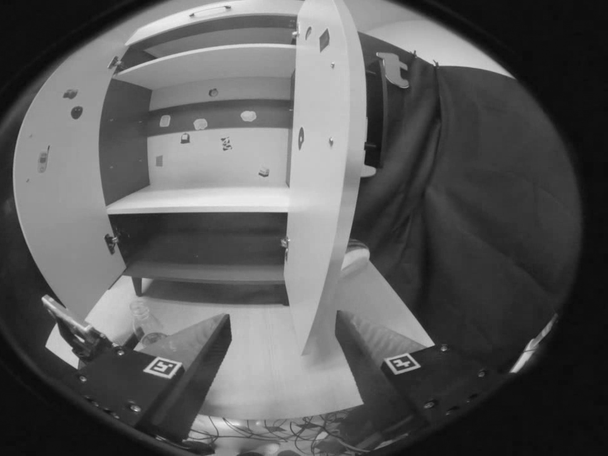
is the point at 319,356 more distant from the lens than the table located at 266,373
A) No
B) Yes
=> B
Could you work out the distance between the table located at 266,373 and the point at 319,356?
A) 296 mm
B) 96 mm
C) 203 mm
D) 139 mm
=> D
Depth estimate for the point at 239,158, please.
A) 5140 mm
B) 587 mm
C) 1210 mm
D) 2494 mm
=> B
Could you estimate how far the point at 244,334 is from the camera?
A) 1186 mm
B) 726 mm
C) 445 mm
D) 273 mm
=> C
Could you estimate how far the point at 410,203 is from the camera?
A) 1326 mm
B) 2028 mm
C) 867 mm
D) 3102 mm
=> C
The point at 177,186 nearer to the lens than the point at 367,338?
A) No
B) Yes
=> A
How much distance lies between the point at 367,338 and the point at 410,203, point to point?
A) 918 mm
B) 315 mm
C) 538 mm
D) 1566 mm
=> A
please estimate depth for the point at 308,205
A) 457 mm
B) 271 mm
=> B
